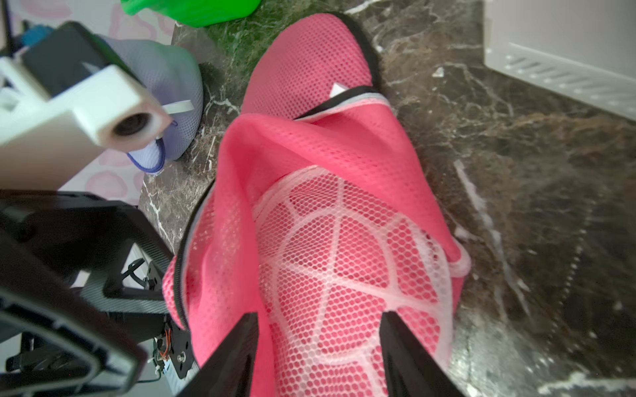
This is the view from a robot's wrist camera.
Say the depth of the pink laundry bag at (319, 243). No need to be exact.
15 cm
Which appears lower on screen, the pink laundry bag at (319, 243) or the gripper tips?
the gripper tips
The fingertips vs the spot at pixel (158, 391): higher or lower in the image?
higher
